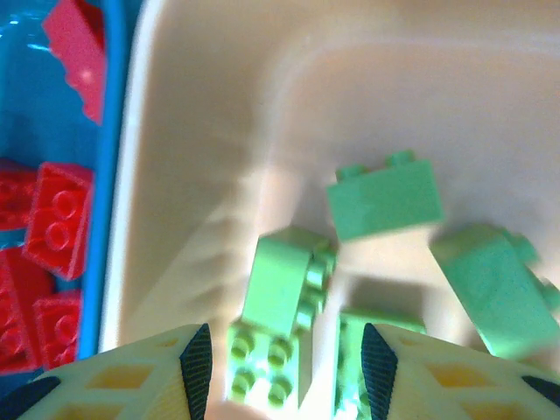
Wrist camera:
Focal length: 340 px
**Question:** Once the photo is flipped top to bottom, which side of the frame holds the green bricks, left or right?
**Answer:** right

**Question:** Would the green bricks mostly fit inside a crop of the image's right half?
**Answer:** yes

